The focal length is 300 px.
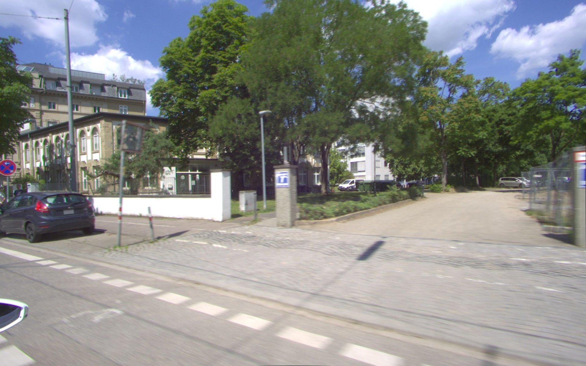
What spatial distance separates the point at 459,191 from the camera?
33.7m

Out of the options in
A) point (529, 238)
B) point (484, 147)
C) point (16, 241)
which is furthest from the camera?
point (484, 147)

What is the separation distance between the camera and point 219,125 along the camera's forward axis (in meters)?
18.8

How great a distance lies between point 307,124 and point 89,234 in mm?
10578

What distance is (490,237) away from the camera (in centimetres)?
750

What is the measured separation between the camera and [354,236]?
8256mm

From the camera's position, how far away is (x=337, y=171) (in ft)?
181

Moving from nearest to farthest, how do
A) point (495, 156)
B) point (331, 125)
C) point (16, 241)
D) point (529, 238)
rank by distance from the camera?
1. point (529, 238)
2. point (16, 241)
3. point (331, 125)
4. point (495, 156)

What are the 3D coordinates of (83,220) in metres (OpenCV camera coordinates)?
(-6.67, 0.97, 9.54)

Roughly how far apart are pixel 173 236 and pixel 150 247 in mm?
1286

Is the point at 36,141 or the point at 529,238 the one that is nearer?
the point at 529,238

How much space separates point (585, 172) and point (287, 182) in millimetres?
7096

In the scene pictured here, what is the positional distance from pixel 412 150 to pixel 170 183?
70.0 feet

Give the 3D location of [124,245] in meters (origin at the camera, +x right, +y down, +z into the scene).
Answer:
(-4.40, 1.43, 7.82)

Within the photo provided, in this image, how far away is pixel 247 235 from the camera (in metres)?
8.63

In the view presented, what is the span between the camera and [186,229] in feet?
33.1

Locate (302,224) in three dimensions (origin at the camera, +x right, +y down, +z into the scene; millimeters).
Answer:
(286, 1128, 9862)

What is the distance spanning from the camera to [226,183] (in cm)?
1150

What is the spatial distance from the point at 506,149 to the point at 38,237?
44.9 metres

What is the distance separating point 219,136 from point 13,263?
14.6m

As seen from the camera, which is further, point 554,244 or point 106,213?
point 106,213

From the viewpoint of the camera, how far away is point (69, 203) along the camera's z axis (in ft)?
30.4

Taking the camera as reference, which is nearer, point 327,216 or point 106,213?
point 327,216
